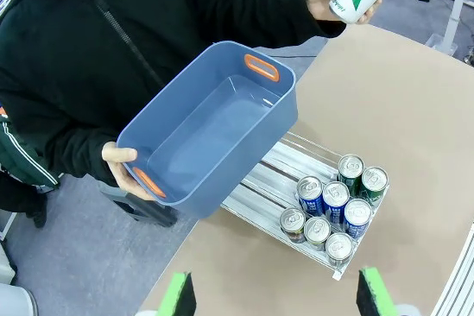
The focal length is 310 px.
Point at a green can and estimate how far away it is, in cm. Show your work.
Location: (374, 177)
Edge pixels: (361, 179), (385, 190)
Span in the image = √((385 − 361)² + (190 − 179)²) = 26 px
True span ≈ 5.1 cm
Depth = focal length × true span ÷ span in the image = 310 × 5.1 ÷ 26 = 60.8 cm
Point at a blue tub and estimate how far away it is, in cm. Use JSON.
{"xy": [209, 127], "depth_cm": 56.7}
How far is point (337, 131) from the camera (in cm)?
79.2
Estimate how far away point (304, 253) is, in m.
0.684
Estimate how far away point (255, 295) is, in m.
0.676
